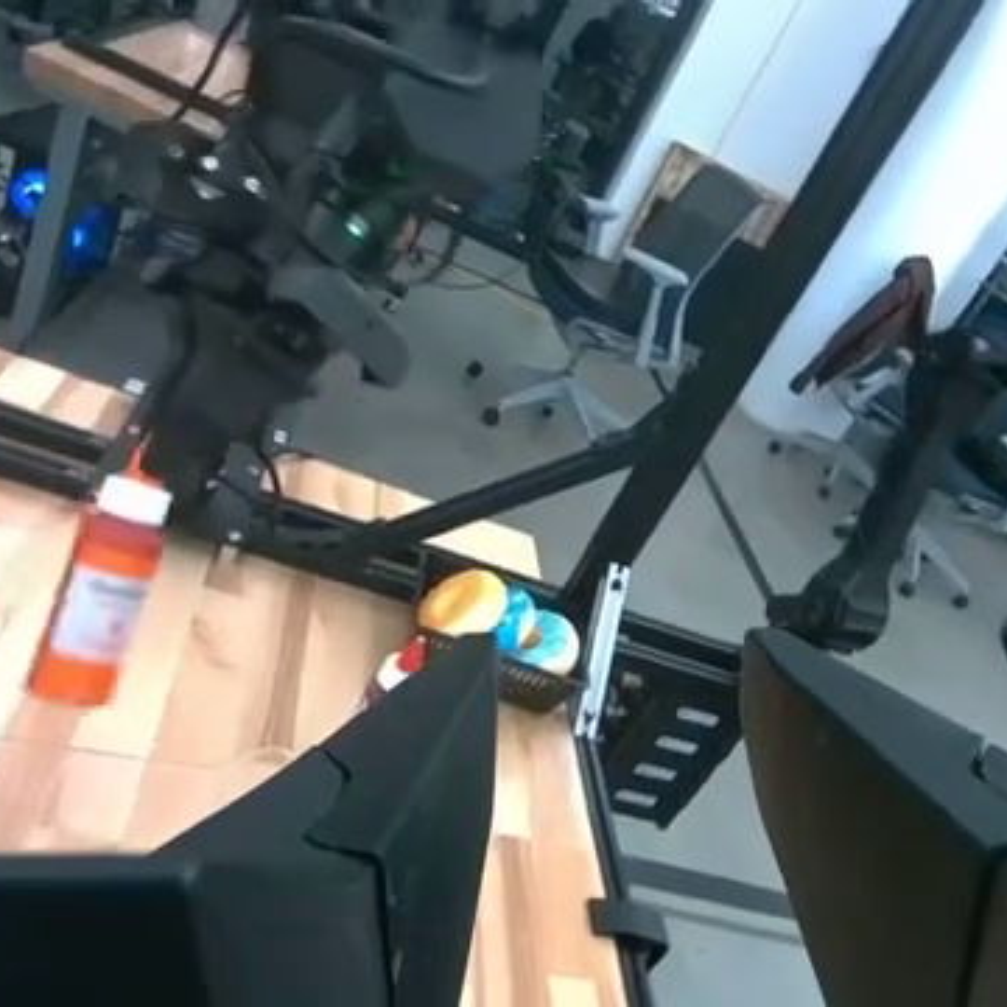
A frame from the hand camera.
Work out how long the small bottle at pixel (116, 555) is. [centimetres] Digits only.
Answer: 9.6
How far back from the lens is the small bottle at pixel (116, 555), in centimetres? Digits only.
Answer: 37.3
